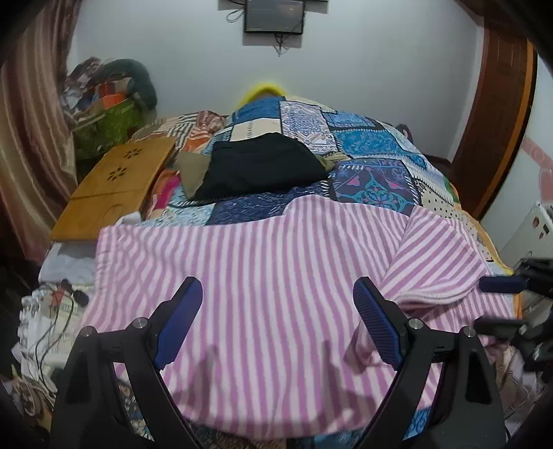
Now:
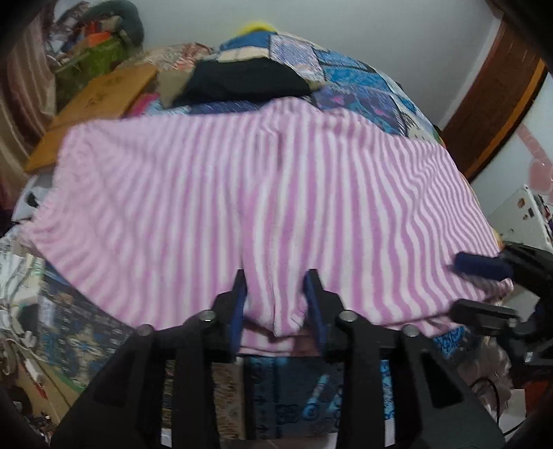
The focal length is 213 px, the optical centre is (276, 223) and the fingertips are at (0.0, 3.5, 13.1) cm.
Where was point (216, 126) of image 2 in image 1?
[247, 241]
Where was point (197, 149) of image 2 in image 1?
[231, 267]
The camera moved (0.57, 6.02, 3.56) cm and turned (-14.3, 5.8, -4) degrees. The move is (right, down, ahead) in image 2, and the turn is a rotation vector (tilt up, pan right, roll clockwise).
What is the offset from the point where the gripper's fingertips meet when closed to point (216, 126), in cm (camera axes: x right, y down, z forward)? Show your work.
Same point in image 1: (247, 241)
Lens distortion: too large to triangulate
Depth ~ 20.9 cm
Right of the camera ~ -6.6 cm
Down from the camera ~ -10.6 cm
Offset = (right, down, depth) - fingertips = (-6.6, -10.6, 20.9) - (0.0, 3.5, 13.1) = (-6.6, -14.1, 7.8) cm
Between the fingers? no
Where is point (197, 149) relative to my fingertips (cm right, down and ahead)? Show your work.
Same point in image 1: (231, 267)
Lens distortion: too large to triangulate
Depth ~ 18.5 cm
Right of the camera ~ -7.6 cm
Down from the camera ~ -7.0 cm
Offset = (right, down, depth) - fingertips = (-7.6, -7.0, 18.5) - (0.0, 3.5, 13.1) = (-7.6, -10.5, 5.4) cm
Between the fingers? no
